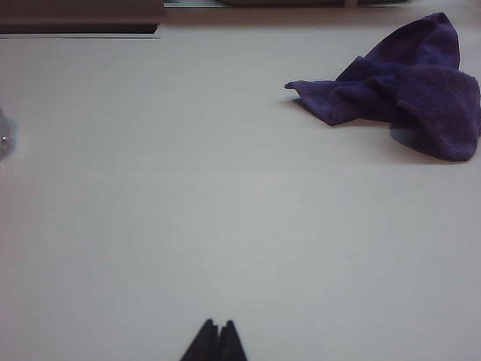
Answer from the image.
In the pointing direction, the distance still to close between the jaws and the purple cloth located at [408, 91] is 28 cm.
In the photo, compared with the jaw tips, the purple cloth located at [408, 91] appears higher.
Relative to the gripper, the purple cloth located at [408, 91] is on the right.
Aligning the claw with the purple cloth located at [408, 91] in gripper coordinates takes 13 cm right and 3 cm down.
